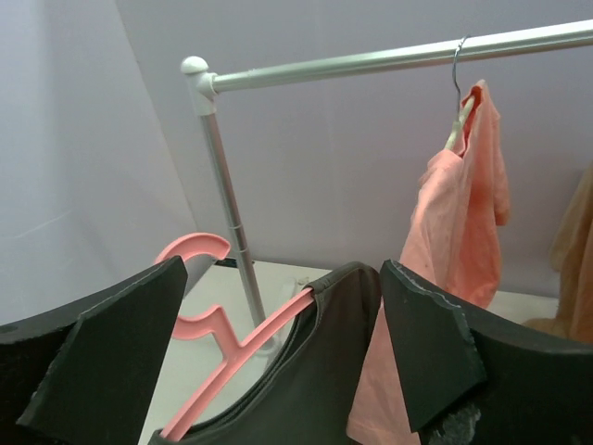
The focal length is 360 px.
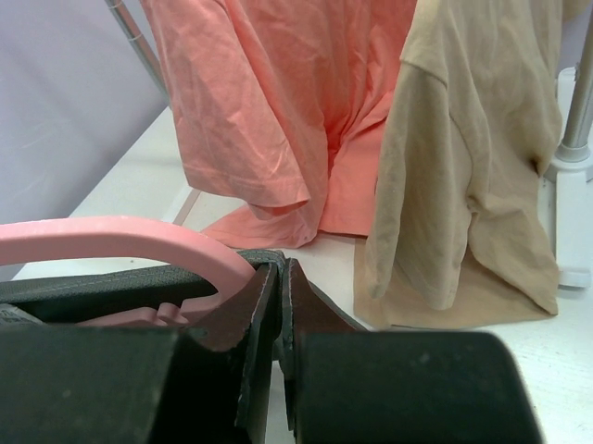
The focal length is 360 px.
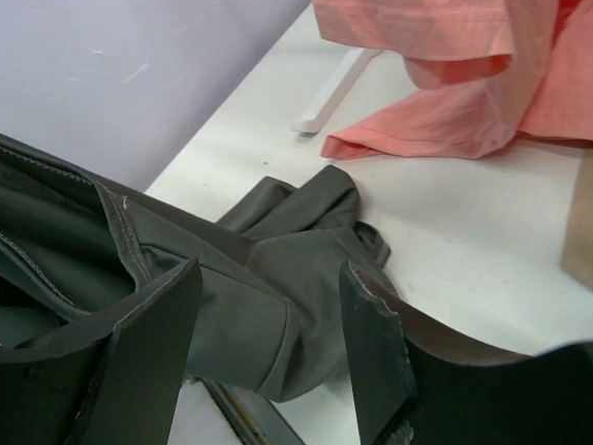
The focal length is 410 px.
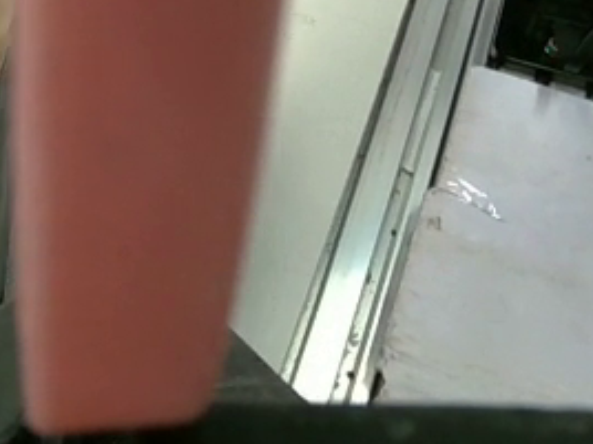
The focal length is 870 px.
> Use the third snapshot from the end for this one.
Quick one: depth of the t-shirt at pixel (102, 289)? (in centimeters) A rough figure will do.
Roughly 16cm
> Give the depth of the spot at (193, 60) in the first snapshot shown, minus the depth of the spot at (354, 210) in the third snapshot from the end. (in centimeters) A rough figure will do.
-8cm
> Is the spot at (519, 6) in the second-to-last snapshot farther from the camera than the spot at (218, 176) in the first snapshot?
No
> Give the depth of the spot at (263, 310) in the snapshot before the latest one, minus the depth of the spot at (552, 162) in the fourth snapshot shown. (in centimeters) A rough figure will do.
-28cm
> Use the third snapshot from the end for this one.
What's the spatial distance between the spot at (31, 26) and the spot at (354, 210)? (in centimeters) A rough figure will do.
Roughly 69cm
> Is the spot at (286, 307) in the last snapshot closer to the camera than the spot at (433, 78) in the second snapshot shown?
No
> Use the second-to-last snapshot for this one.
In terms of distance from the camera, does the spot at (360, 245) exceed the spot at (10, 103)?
No
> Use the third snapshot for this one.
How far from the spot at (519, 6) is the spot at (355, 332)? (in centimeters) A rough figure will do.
Roughly 28cm
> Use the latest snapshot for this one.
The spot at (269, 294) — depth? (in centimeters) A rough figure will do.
Roughly 47cm
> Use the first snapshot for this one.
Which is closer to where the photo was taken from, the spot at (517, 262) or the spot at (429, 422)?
The spot at (429, 422)
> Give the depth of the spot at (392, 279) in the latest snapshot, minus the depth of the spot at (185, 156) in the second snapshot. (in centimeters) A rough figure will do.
15cm
